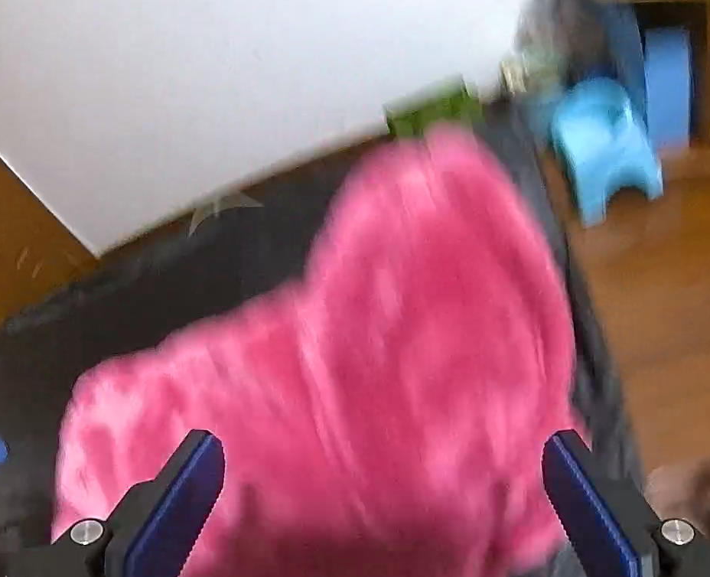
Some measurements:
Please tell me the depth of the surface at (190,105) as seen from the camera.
Maybe 150.2 cm.

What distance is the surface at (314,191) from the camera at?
Around 49.1 cm.

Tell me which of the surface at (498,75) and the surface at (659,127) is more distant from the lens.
The surface at (498,75) is further.

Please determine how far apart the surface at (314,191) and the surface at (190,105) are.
Looks like 126.0 cm.

